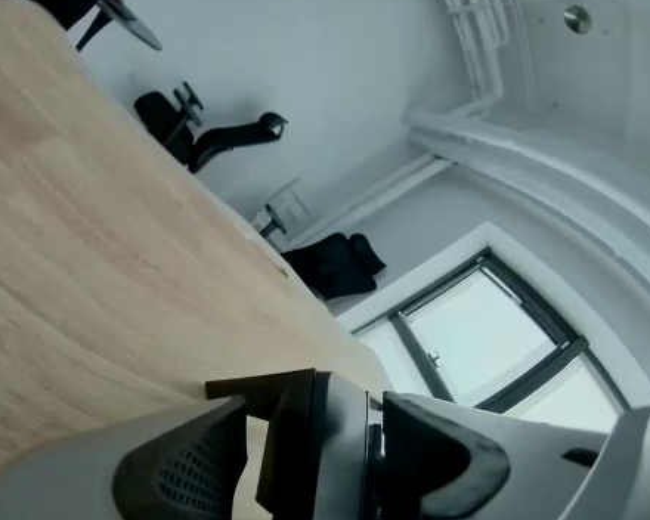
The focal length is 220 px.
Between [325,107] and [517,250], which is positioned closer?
[517,250]

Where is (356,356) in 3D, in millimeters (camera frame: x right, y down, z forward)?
(90, 264, 577)

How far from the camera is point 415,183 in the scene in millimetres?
1864

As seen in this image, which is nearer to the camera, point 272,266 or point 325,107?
point 272,266

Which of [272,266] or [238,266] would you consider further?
[272,266]

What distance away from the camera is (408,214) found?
1.898 meters

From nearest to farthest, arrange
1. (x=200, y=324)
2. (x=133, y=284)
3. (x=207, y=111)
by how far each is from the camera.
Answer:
1. (x=133, y=284)
2. (x=200, y=324)
3. (x=207, y=111)

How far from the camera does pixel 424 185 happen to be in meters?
2.030

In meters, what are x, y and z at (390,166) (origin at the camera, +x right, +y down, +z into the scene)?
(0.668, -0.961, 2.208)

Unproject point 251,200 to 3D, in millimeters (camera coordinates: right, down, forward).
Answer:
(-670, -567, 2012)

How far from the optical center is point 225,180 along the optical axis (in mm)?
1830

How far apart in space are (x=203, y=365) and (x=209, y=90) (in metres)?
1.991

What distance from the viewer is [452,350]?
1.354 metres

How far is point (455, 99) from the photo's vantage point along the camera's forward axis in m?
1.945

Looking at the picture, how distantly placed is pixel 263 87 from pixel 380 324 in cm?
207.2

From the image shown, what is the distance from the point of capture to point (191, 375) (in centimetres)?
13.2

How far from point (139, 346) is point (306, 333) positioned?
0.287 metres

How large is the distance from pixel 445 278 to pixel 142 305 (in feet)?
6.149

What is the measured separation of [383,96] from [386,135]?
0.354 meters

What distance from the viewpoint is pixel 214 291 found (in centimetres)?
22.0

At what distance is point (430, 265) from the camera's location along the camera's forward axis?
155.2 centimetres

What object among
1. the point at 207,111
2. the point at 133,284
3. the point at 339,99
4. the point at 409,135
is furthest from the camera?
the point at 409,135

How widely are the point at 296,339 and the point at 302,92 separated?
197.9 centimetres
